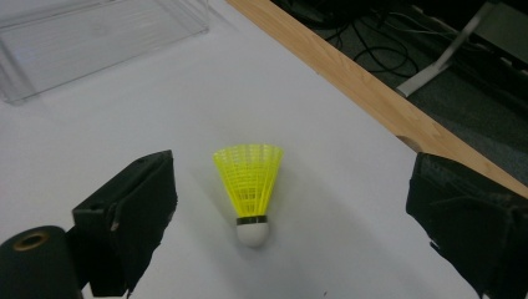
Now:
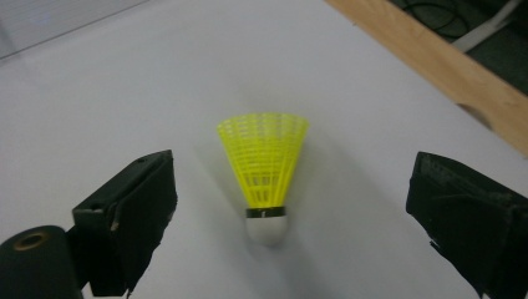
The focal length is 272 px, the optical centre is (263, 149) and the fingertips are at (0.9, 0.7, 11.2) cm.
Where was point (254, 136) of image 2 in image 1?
[243, 161]
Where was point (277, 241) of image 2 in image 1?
[261, 242]
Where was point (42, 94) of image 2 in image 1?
[59, 128]
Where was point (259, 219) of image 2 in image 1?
[247, 225]
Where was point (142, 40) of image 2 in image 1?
[143, 85]
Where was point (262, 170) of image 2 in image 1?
[249, 187]
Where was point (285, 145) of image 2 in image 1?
[267, 167]
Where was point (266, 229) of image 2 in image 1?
[253, 233]
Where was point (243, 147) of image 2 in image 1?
[235, 170]
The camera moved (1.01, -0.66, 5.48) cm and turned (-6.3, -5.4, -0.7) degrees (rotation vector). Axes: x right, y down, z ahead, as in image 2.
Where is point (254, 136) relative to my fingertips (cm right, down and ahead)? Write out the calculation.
Same point in image 1: (243, 161)
Lens distortion: small
Corrected for the turn = (243, 161) rotated by (6.3, 5.4, 0.7) degrees = (269, 131)
Shift in x = 269 - 254 = 15 px
Pixels from centre = 269 - 263 = 6 px
Depth = (focal length * move right - pixels from centre * move ahead) / shift = (272 * 1.01 - 6 * 5.48) / 15 = (274.72 - 32.88) / 15 = 241.84 / 15 = 16.1 cm
Right of the camera = (x - centre x) * depth / focal length = (254 - 263) * 16.1 / 272 = -0.5 cm
Down from the camera = (y - centre y) * depth / focal length = (136 - 149) * 16.1 / 272 = -0.8 cm
From the fingertips = (right, down, depth) - fingertips = (-0.5, -0.8, 16.1) - (0.9, 0.7, 11.2) = (-1.4, -1.5, 4.9) cm
Between the fingers? no
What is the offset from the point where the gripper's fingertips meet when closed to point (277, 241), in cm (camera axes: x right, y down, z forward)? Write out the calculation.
Same point in image 1: (261, 242)
Lens distortion: small
Corrected for the turn = (261, 242) rotated by (6.3, 5.4, 0.7) degrees = (285, 210)
Shift in y = 210 - 241 = -31 px
Pixels from centre = 210 - 149 = 61 px
Depth = (focal length * move down - pixels from centre * move ahead) / shift = (272 * (-0.66) - 61 * 5.48) / (-31) = (-179.52 - 334.28) / (-31) = -513.8 / (-31) = 16.6 cm
Right of the camera = (x - centre x) * depth / focal length = (277 - 263) * 16.6 / 272 = 0.9 cm
Down from the camera = (y - centre y) * depth / focal length = (241 - 149) * 16.6 / 272 = 5.6 cm
From the fingertips = (right, down, depth) - fingertips = (0.9, 5.6, 16.6) - (0.9, 0.7, 11.2) = (0.0, 4.9, 5.4) cm
Between the fingers? no
